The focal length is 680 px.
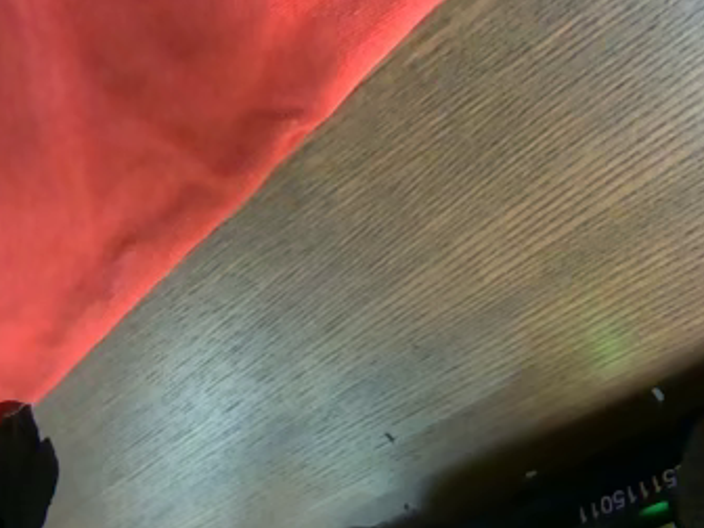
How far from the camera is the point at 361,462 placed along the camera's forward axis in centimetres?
23.7

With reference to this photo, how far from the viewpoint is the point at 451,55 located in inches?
5.94

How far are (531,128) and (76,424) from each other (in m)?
0.18

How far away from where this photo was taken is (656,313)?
189 mm

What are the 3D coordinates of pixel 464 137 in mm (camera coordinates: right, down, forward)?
(27, -30, 162)

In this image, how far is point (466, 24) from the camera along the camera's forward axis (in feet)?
0.48

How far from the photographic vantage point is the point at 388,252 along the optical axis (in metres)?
0.18

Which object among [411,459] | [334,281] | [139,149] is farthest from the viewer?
[411,459]

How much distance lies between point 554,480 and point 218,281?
0.431 feet

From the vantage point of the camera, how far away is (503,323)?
0.641 ft

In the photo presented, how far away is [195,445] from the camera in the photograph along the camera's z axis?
0.24 metres

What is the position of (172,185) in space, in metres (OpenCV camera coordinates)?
(-0.046, -0.020, 0.176)

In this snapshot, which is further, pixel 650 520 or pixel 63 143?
pixel 650 520

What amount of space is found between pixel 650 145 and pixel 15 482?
0.15 meters

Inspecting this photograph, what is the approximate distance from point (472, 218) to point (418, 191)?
1.6cm

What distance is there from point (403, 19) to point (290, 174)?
48 millimetres

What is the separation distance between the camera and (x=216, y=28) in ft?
0.49

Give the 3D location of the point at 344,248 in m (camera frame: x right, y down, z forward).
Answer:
(-0.002, -0.004, 0.184)

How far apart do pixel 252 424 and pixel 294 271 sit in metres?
0.07

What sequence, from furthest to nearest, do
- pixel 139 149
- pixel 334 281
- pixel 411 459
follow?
1. pixel 411 459
2. pixel 334 281
3. pixel 139 149

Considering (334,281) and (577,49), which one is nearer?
(577,49)

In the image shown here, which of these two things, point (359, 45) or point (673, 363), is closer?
point (359, 45)

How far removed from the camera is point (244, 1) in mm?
147
